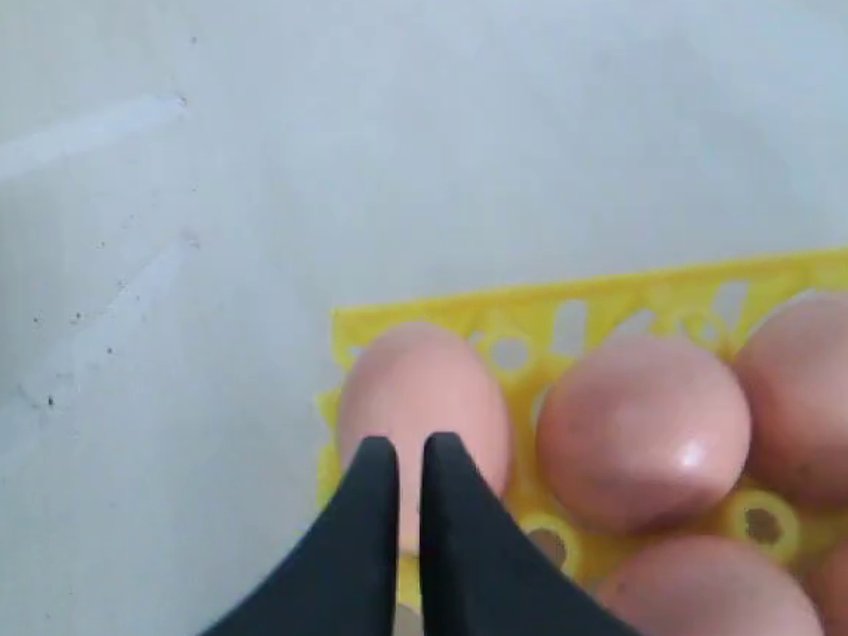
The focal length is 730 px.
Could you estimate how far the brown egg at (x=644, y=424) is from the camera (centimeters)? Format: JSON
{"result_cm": 15.2}
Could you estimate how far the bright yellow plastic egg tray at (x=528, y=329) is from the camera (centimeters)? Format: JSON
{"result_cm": 24.1}
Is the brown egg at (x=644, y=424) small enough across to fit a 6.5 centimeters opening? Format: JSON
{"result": true}
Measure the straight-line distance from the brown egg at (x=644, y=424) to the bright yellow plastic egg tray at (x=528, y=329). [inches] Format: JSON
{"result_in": 3.6}
